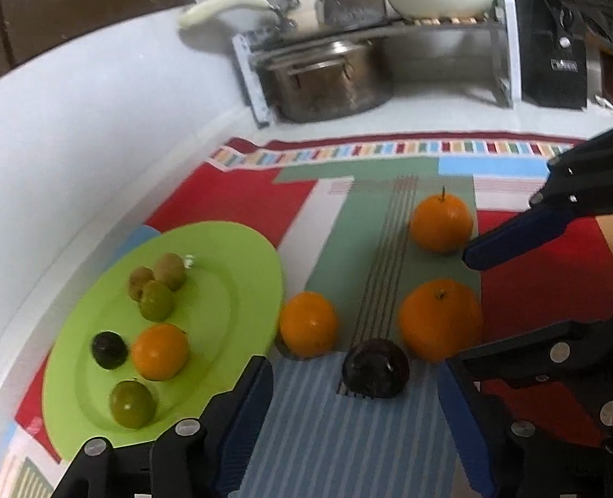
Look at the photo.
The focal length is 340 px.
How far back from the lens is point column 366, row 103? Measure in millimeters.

Roughly 465 mm.

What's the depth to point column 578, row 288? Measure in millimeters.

That's 150 mm.

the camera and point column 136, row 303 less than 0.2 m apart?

No

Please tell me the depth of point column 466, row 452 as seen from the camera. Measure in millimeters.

71 mm or so.

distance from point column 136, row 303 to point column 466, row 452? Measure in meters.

Around 0.261 m, point to point.

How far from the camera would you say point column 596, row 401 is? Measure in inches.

Somewhere near 2.2 in.

